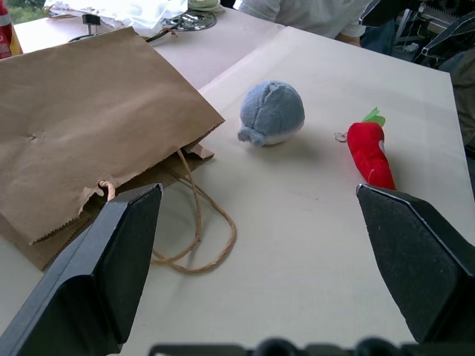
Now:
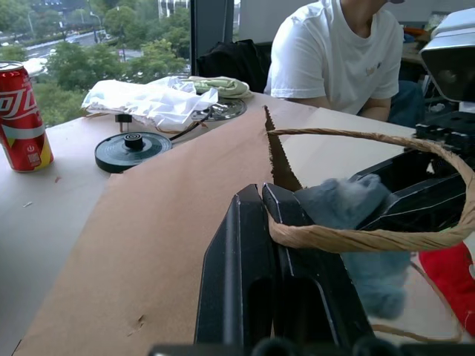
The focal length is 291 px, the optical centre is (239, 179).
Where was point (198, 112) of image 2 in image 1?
[168, 21]
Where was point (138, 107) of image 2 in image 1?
[105, 9]
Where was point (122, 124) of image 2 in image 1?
[90, 26]
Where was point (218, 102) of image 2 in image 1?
[188, 13]
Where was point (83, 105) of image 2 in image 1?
[46, 4]
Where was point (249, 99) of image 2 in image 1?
[219, 14]
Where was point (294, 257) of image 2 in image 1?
on the gripper
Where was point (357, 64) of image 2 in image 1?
out of view
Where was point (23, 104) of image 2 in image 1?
out of view
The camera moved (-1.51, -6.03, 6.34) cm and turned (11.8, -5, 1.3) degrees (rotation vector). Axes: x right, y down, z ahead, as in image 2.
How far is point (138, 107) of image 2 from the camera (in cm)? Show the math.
Same point in image 1: (105, 9)
Lens distortion: too large to triangulate
Depth by eye ≈ 53.8 cm
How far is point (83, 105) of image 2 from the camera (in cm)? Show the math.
Same point in image 1: (46, 4)
Lens distortion: too large to triangulate
Depth by eye ≈ 57.2 cm
